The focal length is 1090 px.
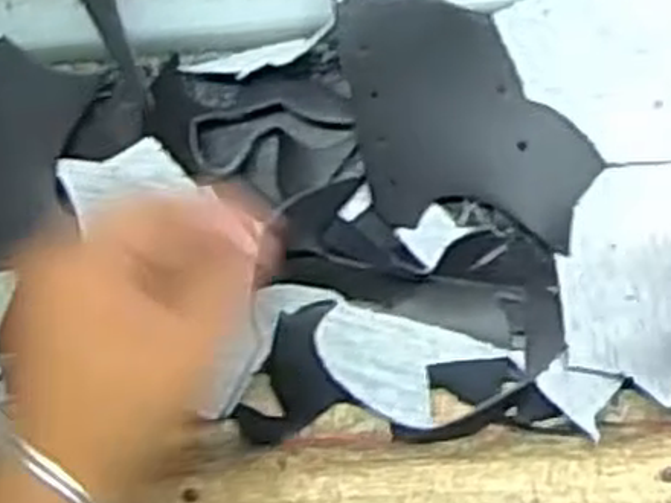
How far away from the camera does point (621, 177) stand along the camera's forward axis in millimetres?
487

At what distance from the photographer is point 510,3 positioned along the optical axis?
0.482 meters

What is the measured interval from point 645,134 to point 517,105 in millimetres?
58

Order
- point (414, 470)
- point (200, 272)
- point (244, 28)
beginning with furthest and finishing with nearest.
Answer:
1. point (244, 28)
2. point (414, 470)
3. point (200, 272)

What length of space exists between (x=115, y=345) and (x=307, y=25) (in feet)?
0.629

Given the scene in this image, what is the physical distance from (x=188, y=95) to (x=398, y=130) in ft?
0.345

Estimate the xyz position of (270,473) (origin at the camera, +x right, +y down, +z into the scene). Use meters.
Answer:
(-0.027, 0.093, 0.453)

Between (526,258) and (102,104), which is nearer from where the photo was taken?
(526,258)

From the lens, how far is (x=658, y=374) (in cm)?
44.4

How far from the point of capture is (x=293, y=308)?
0.491 metres

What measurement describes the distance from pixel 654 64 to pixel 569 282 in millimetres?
102

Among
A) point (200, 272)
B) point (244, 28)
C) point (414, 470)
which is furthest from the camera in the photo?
point (244, 28)

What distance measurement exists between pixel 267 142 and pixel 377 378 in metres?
0.127

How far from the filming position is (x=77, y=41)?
0.527 metres

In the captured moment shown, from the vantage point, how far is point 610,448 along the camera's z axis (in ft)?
1.446

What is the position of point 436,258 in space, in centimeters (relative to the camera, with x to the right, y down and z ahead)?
(4.6, 0.3, 48.8)

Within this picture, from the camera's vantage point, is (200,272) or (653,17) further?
(653,17)

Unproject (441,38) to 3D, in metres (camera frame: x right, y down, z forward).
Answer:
(0.047, -0.093, 0.489)

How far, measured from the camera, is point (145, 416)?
0.375m

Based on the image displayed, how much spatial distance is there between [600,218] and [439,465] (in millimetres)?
133

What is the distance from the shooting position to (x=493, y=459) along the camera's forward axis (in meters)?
0.449

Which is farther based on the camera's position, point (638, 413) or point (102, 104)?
point (102, 104)

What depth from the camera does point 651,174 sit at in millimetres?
483
